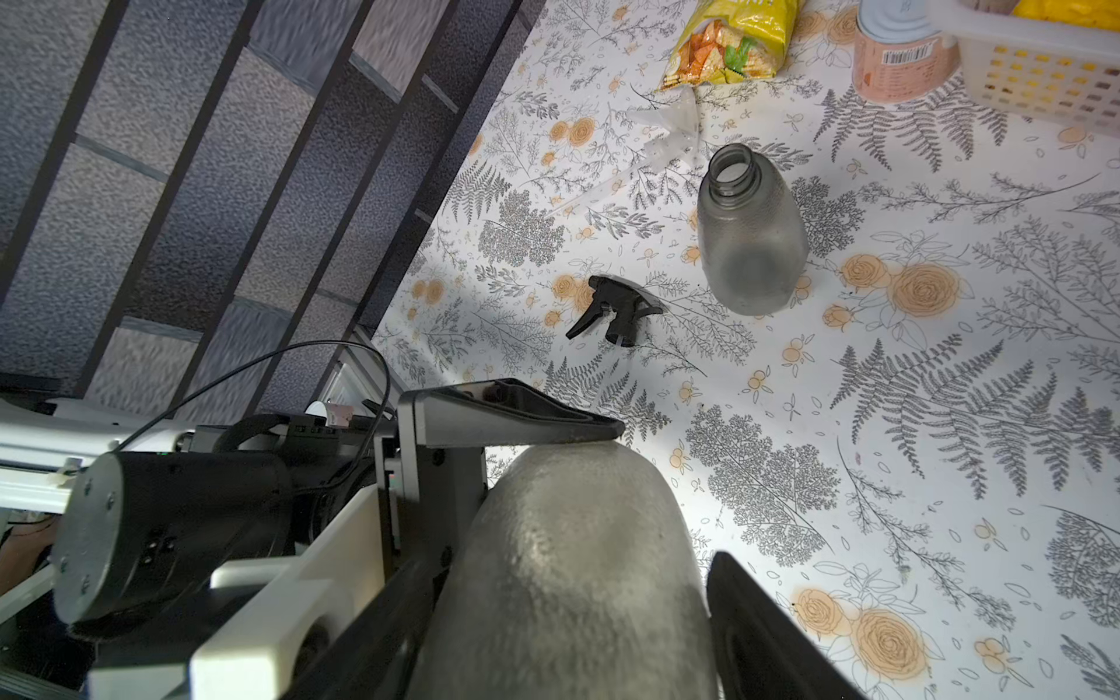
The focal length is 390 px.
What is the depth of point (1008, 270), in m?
0.275
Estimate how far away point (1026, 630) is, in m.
0.236
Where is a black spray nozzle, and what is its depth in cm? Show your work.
Location: (615, 302)
Endpoints: (607, 341), (633, 282)
Apparent span = √((633 - 607)² + (341 - 282)²) = 64 px
Real span ≈ 6.7 cm
Distance from the camera = focal length · real span / apparent span = 390 · 6.7 / 64 = 40.8 cm
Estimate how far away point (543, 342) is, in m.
0.478
